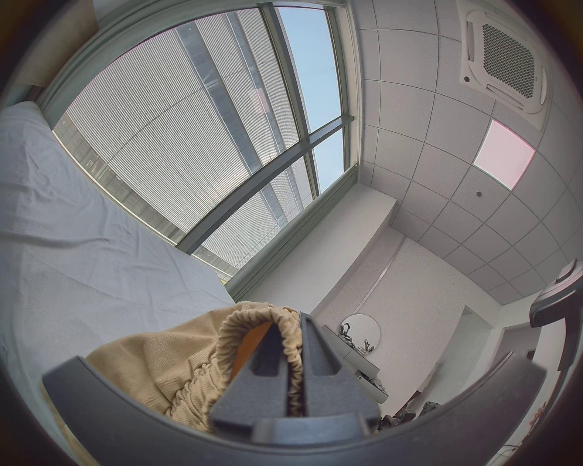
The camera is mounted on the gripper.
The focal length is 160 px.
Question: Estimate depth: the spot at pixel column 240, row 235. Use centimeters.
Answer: I'd say 161.8 centimeters.

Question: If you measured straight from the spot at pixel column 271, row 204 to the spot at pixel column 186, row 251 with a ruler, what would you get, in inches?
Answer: Just about 38.9 inches.

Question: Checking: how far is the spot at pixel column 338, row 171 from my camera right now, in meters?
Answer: Looks like 2.500 meters.

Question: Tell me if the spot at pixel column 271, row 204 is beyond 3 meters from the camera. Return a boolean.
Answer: false

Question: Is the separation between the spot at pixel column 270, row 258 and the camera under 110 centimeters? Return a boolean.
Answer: false

